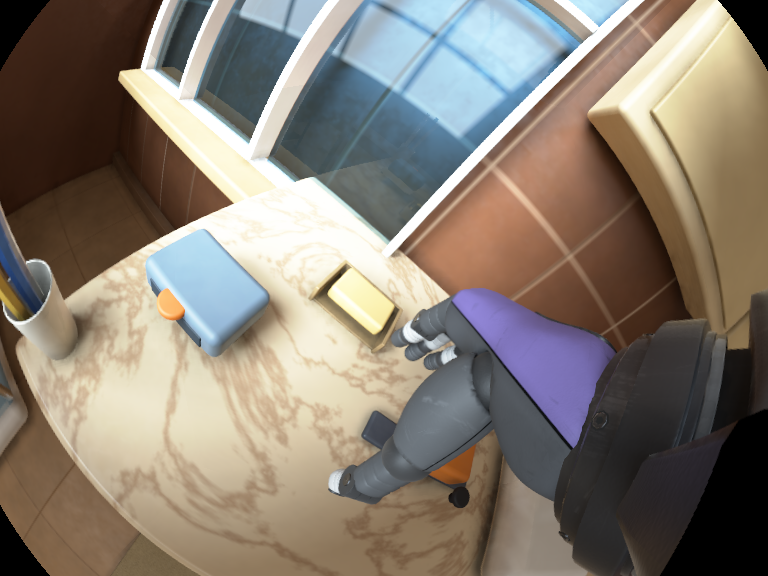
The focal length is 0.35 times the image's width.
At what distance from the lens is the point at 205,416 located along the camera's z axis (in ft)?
0.738

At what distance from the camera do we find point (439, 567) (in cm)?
23.3

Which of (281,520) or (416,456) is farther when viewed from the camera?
(281,520)

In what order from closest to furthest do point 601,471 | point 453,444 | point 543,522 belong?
1. point 601,471
2. point 453,444
3. point 543,522

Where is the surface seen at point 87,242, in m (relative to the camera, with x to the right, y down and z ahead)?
(-1.587, -0.244, 0.761)

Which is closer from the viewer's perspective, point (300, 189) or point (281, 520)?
point (281, 520)

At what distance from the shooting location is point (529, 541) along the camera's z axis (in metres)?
0.242

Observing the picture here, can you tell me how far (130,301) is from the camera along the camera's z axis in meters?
0.227

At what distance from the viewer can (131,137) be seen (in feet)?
2.984

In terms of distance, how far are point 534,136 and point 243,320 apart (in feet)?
2.105

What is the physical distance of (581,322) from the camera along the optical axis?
24.65 inches

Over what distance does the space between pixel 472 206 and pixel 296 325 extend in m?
0.480

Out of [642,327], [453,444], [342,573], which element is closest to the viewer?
[453,444]

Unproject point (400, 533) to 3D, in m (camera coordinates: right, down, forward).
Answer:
(0.023, 0.336, 0.254)

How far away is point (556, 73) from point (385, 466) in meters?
0.580

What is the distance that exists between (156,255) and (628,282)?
0.970m

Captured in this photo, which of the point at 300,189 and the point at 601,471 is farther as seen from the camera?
the point at 300,189

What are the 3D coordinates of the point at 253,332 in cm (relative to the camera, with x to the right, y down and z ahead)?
(-17.5, 6.0, 32.4)

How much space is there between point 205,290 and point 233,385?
118mm

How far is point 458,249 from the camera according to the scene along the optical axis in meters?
0.668

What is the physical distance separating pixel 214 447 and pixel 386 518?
23.6cm

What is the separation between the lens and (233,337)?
0.822ft

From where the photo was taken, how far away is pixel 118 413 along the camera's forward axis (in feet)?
0.514
